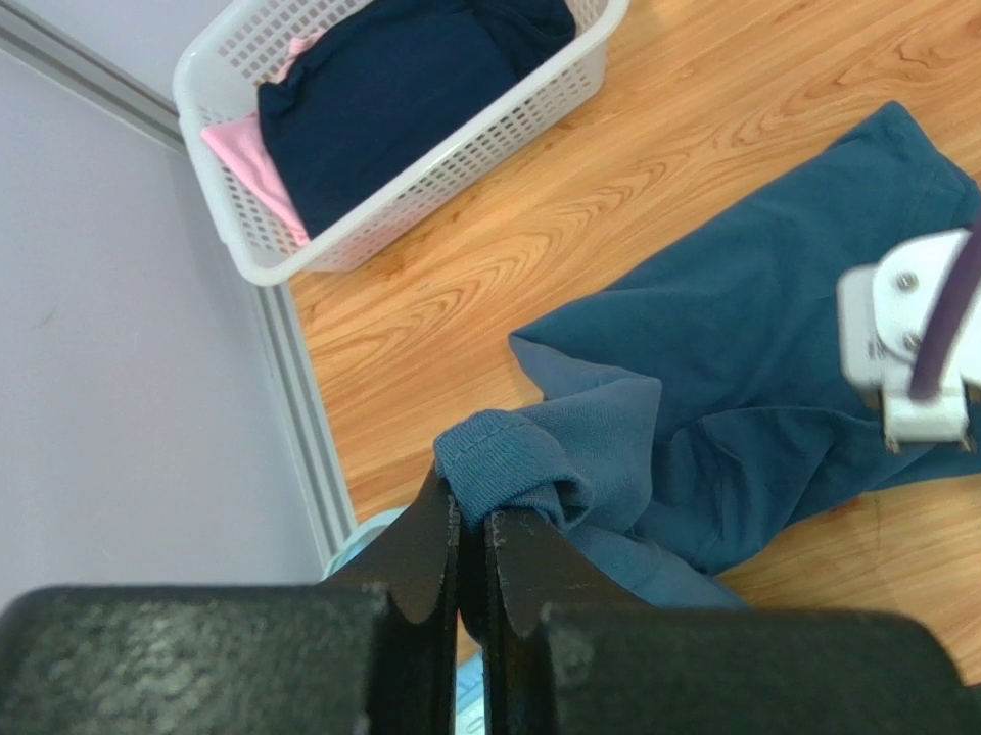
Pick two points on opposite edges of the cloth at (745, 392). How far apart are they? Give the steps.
Actual size ~ 19.8 cm
Opposite edges: (659, 252), (818, 512)
Size in the image = sqrt((818 - 659)**2 + (512 - 252)**2) = 305 px
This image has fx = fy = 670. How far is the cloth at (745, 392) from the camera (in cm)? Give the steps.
Depth = focal length * actual size / size in the image = 670 * 19.8 / 305 = 43.5 cm
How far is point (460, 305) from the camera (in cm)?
55.1
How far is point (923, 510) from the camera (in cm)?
39.6
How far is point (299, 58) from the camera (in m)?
0.597
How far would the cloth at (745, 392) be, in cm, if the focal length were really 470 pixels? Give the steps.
Depth = focal length * actual size / size in the image = 470 * 19.8 / 305 = 30.5 cm
